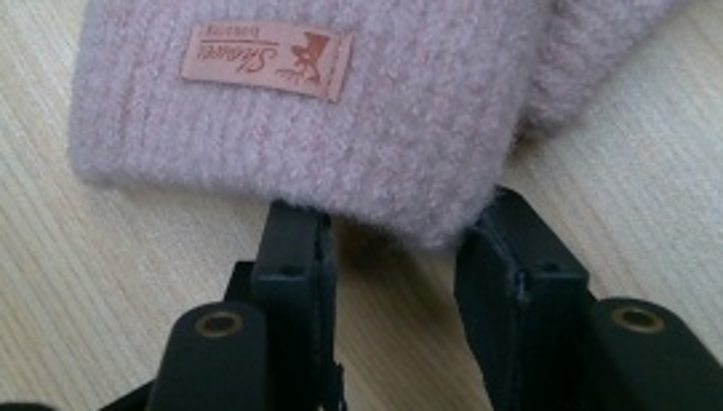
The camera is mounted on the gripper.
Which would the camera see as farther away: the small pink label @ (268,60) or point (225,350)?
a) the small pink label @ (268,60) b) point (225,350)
a
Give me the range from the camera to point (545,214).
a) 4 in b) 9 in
a
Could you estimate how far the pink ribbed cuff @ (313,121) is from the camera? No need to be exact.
4 in.
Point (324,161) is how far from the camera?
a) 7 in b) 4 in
b
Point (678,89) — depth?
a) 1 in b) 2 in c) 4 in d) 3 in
c
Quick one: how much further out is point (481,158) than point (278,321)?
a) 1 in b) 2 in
a
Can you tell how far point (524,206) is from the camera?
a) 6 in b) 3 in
b
